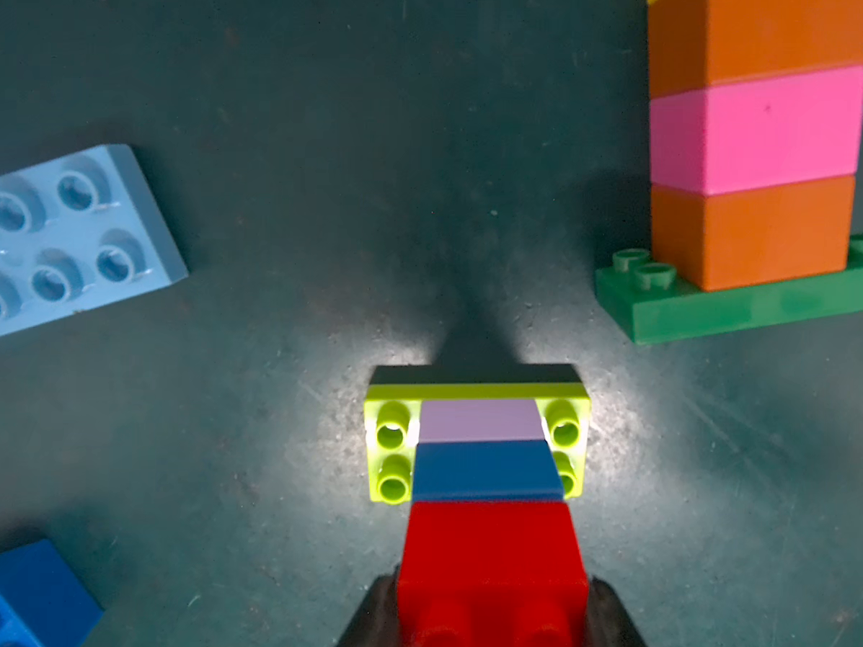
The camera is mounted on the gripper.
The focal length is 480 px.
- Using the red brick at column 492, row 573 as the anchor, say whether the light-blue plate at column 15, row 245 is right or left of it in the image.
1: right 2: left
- 2: left
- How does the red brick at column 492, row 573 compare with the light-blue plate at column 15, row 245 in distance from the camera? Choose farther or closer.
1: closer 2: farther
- 1: closer
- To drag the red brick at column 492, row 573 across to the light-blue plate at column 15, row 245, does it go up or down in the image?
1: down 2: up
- 2: up
